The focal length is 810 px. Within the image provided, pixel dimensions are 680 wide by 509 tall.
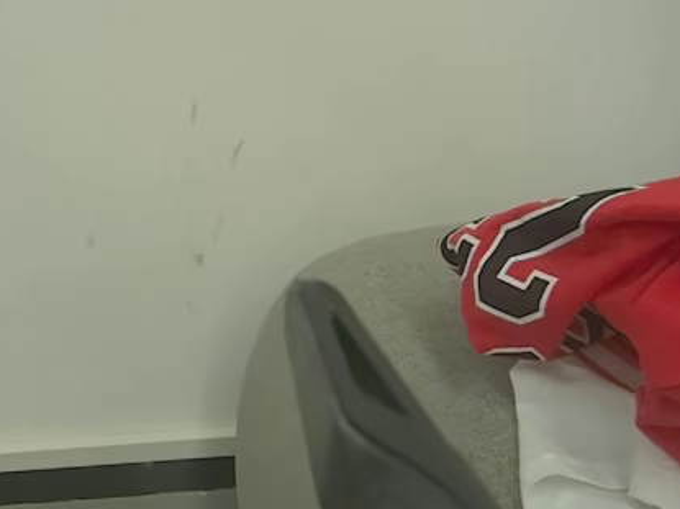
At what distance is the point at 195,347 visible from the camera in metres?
0.679

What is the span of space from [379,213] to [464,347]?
279mm

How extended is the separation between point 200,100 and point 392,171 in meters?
0.164

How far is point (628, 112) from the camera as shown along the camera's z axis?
68.5 centimetres

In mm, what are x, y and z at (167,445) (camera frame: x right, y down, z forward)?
(-155, 175, 705)

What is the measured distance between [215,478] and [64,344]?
201 mm

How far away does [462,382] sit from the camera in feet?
1.259

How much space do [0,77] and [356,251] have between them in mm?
287

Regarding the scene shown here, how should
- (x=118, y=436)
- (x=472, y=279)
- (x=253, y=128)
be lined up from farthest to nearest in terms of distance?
(x=118, y=436) > (x=253, y=128) > (x=472, y=279)

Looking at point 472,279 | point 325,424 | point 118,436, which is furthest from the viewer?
point 118,436

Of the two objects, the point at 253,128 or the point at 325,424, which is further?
the point at 253,128

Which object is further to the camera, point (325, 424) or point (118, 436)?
point (118, 436)

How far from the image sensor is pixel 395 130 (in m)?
0.643

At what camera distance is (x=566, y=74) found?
2.160 feet

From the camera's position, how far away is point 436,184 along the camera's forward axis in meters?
0.671

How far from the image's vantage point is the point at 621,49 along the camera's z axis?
26.01 inches

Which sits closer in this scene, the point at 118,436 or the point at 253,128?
the point at 253,128

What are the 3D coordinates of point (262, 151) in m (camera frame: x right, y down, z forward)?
(-0.060, -0.081, 0.622)

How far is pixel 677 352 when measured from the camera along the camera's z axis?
0.923 feet

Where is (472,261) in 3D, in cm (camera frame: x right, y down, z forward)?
(5.5, 0.3, 36.4)

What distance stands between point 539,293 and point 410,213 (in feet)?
1.131

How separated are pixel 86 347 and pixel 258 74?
0.887 ft

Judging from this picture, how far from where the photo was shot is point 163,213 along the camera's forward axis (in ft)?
2.043
